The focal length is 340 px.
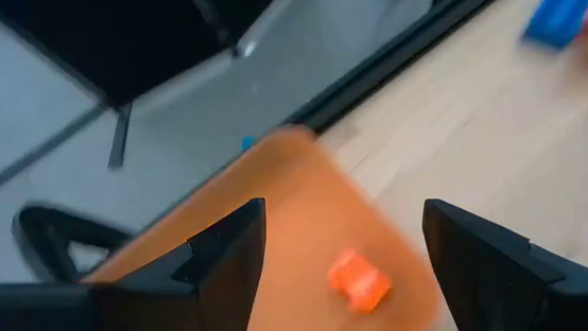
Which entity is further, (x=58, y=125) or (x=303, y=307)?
(x=58, y=125)

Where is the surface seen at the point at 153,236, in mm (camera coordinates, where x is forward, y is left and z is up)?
(197, 78, -39)

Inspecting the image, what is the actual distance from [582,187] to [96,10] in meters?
1.278

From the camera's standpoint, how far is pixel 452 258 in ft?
0.277

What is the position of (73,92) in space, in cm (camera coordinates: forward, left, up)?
(159.4, 99.5, 32.9)

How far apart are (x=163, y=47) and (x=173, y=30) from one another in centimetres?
7.9

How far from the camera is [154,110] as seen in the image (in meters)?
1.437

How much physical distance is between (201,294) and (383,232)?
0.177 m

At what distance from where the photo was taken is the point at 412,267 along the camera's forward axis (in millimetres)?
197

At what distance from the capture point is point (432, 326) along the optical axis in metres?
0.203

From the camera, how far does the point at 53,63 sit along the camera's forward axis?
1164 millimetres

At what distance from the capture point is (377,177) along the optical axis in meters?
0.243

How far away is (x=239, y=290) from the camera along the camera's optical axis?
0.272 ft

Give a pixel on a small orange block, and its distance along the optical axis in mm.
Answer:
[358,280], 192 mm

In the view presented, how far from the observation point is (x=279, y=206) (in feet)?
0.824

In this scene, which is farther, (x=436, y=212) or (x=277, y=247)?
(x=277, y=247)

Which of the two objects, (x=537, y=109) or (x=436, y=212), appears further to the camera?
(x=537, y=109)

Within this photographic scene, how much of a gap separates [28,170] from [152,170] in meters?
0.597
